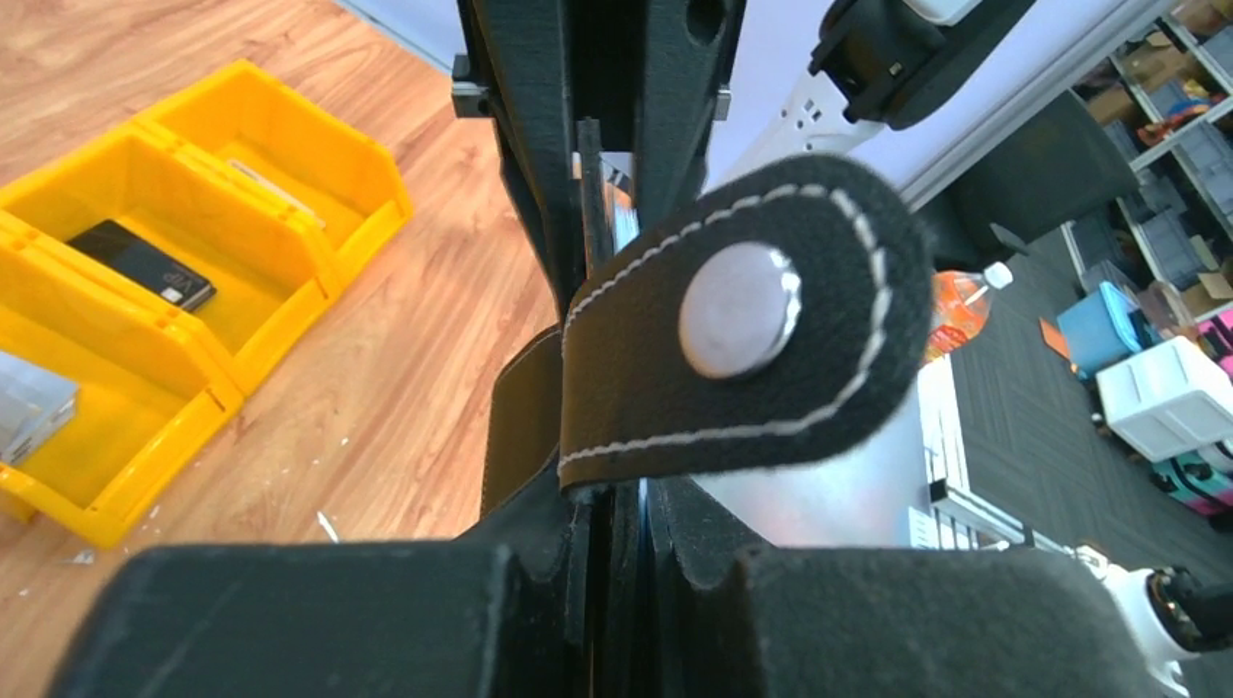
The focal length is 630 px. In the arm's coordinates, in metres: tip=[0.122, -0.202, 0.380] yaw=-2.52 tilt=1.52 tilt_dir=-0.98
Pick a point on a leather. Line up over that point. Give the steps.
Leather: pixel (656, 422)
Spot straight below the gripper: (370, 671)
Gap right in the picture ≈ -0.033 m (as if seen from straight overhead; perspective puts the point's pixel right of the landing spot)
Gap up in the picture ≈ -0.044 m (as if seen from straight overhead; perspective puts the point's pixel above the landing spot)
Picture right, in the arm's axes = (cos(yaw), sin(yaw)) = (cos(-2.52), sin(-2.52)) = (-0.813, -0.582)
Picture up, in the arm's axes = (-sin(yaw), cos(yaw)) = (0.582, -0.813)
Move = gap right * picture right + gap up * picture up = -0.033 * (-0.813, -0.582) + (-0.044) * (0.582, -0.813) = (0.001, 0.055) m
Target = tip + move = (0.122, -0.202) + (0.001, 0.055) = (0.123, -0.147) m
Length of the move = sqrt(0.001^2 + 0.055^2) = 0.055 m
Lined up before moving (within 0.02 m)? 0.055 >= 0.02, so no
